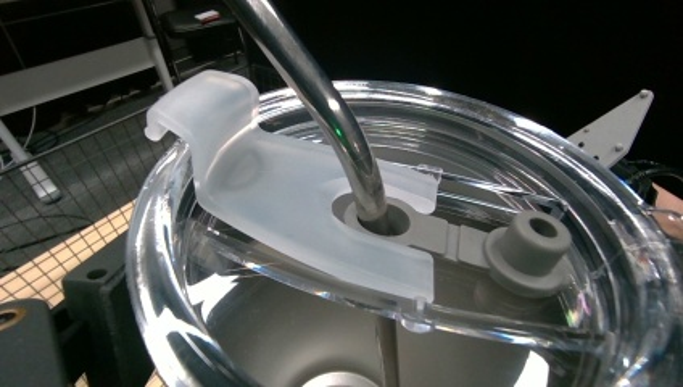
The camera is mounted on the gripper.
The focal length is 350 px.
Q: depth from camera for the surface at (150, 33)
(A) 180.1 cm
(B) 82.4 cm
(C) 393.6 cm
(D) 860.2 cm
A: (A) 180.1 cm
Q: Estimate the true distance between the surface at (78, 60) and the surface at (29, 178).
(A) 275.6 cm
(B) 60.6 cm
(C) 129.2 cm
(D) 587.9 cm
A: (B) 60.6 cm
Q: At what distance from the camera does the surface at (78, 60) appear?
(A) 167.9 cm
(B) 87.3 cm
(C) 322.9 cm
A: (A) 167.9 cm
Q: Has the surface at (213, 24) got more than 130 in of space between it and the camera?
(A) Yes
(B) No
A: (B) No
